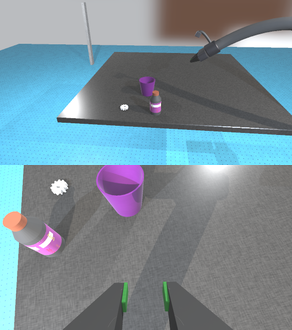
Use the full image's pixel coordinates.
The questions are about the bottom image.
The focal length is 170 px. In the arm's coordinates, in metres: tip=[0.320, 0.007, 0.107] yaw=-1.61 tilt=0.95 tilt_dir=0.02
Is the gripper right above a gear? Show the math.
Gear: at (60, 189)
Where the gripper would land if it went straight down: (155, 303)
Gap right in the image ~ -0.220 m
Gap up in the image ~ 0.274 m
Image right, in the arm's axes = (cos(yaw), sin(yaw)) = (cos(-1.61), sin(-1.61)) = (-0.039, -0.999)
Image up, in the arm's axes = (-sin(yaw), cos(yaw)) = (0.999, -0.039)
Move = gap right * image right + gap up * image up = -0.220 * (-0.039, -0.999) + 0.274 * (0.999, -0.039) = (0.282, 0.209) m
New position = tip + move = (0.320, 0.007) + (0.282, 0.209) = (0.602, 0.216) m
Length of the move = sqrt(0.282**2 + 0.209**2) = 0.351 m
Lined up (within 0.02 m)? 0.351 >= 0.02, so no
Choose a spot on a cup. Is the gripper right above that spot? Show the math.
Cup: at (121, 185)
Where the gripper would land if it went straight down: (155, 303)
Gap right in the image ~ -0.063 m
Gap up in the image ~ 0.251 m
Image right, in the arm's axes = (cos(yaw), sin(yaw)) = (cos(-1.61), sin(-1.61)) = (-0.039, -0.999)
Image up, in the arm's axes = (-sin(yaw), cos(yaw)) = (0.999, -0.039)
Move = gap right * image right + gap up * image up = -0.063 * (-0.039, -0.999) + 0.251 * (0.999, -0.039) = (0.253, 0.053) m
New position = tip + move = (0.320, 0.007) + (0.253, 0.053) = (0.573, 0.060) m
Length of the move = sqrt(0.253**2 + 0.053**2) = 0.258 m
Lined up (within 0.02 m)? 0.258 >= 0.02, so no
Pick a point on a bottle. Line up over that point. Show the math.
Bottle: at (34, 234)
Where the gripper would land if it went straight down: (155, 303)
Gap right in the image ~ -0.198 m
Gap up in the image ~ 0.113 m
Image right, in the arm's axes = (cos(yaw), sin(yaw)) = (cos(-1.61), sin(-1.61)) = (-0.039, -0.999)
Image up, in the arm's axes = (-sin(yaw), cos(yaw)) = (0.999, -0.039)
Move = gap right * image right + gap up * image up = -0.198 * (-0.039, -0.999) + 0.113 * (0.999, -0.039) = (0.121, 0.193) m
New position = tip + move = (0.320, 0.007) + (0.121, 0.193) = (0.441, 0.200) m
Length of the move = sqrt(0.121**2 + 0.193**2) = 0.228 m
Already lined up (within 0.02 m)? 0.228 >= 0.02, so no
